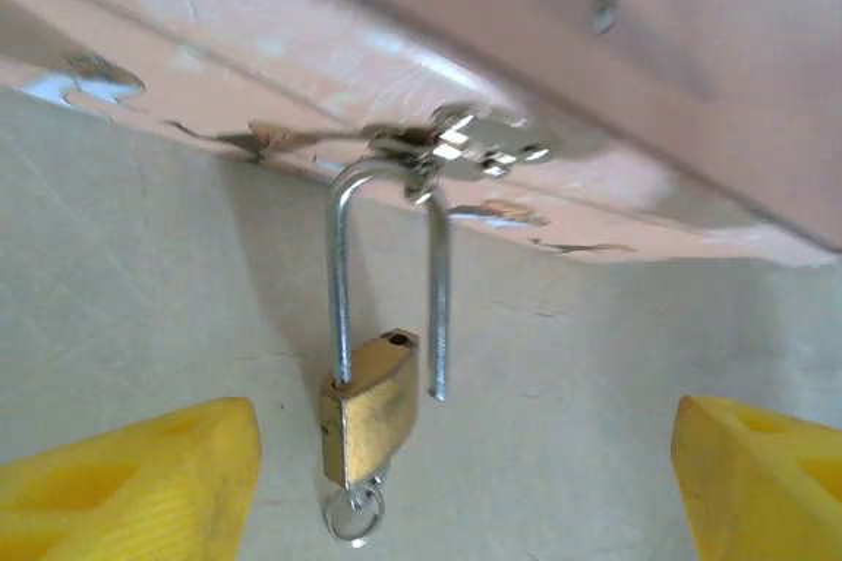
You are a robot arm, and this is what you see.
what's the forward distance to the small brass-yellow padlock located at (366,412) from the fingertips along the tool axis
=> About 2.8 centimeters along the axis.
how far to strafe and how far to raise or lower to aim at the brass clasp located at (476,144)
=> Move 0.2 centimeters right and 4.0 centimeters up.
fingertips—the flat pink tin located at (293,18) distance?
=> I estimate 6.7 centimeters.
What's the remaining forward stroke to the brass clasp located at (476,144)?
=> Looks like 2.4 centimeters.
Does reaching the small brass-yellow padlock located at (366,412) mean moving the hand left or right?
=> I'm going with left.
